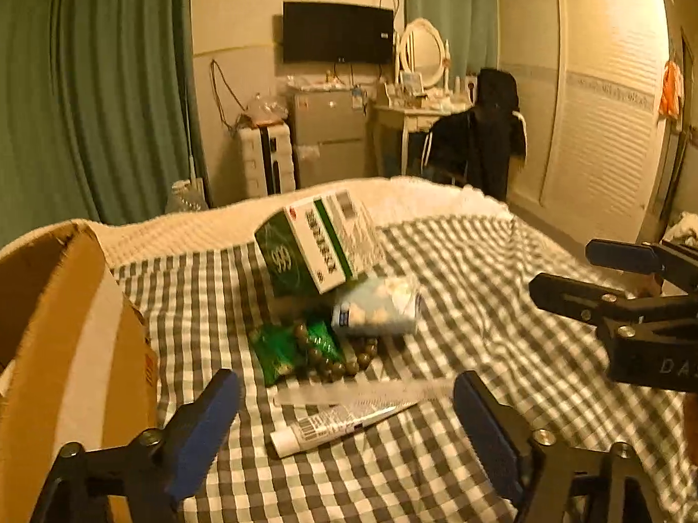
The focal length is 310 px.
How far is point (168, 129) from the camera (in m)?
1.55
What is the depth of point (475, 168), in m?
1.31
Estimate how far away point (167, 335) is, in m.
0.27
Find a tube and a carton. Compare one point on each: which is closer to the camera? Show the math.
Tube: at (336, 422), depth: about 20.9 cm
Carton: at (322, 241), depth: about 25.1 cm
Comparison: 20.9 < 25.1
Closer: tube
